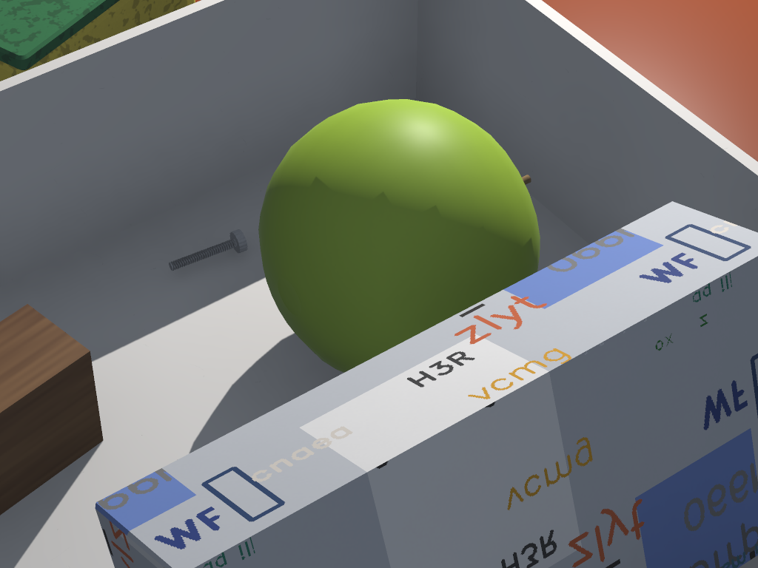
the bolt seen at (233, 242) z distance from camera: 59.5 centimeters.
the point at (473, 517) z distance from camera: 43.4 centimeters.
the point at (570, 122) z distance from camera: 58.1 centimeters.
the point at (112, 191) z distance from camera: 59.2 centimeters.
